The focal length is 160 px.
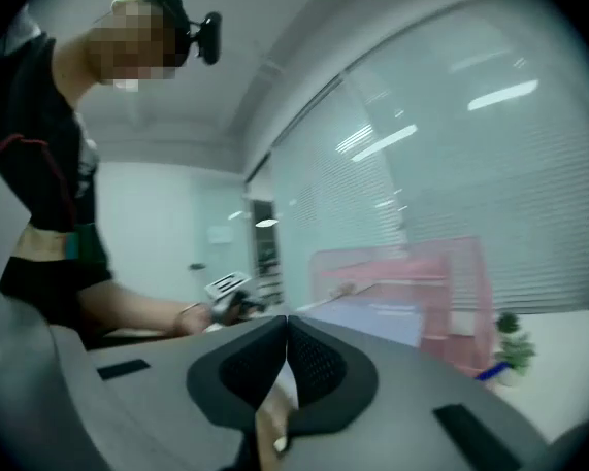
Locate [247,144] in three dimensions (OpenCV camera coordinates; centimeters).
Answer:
(-77.8, -151.7, 232.7)

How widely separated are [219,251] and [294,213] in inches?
53.82

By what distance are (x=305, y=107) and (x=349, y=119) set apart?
542mm

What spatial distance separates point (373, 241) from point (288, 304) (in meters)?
0.985

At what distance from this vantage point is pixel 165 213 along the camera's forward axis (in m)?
1.697

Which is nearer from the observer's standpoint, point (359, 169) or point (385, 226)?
point (385, 226)

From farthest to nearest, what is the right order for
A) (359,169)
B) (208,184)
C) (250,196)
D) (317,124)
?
1. (250,196)
2. (208,184)
3. (317,124)
4. (359,169)

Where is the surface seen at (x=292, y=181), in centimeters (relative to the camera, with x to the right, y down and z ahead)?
(-1.7, -48.0, 135.3)

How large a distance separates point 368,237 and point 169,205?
7.599 feet

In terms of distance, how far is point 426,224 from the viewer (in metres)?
0.535

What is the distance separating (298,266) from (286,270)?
0.193 metres

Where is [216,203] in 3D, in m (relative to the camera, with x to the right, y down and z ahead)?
(-1.147, -0.477, 2.117)

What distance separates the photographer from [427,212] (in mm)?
531

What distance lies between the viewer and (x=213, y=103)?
1.795 metres

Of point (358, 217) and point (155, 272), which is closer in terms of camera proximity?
point (358, 217)

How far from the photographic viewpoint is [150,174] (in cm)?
159.6

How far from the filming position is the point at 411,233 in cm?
58.9

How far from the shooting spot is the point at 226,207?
7.232 ft

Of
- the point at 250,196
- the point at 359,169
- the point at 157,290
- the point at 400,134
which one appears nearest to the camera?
the point at 400,134

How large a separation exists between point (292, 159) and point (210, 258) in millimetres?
1651

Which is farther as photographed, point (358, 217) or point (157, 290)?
point (157, 290)

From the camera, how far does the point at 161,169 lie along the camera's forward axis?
169.1cm

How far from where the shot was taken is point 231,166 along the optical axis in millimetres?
2327
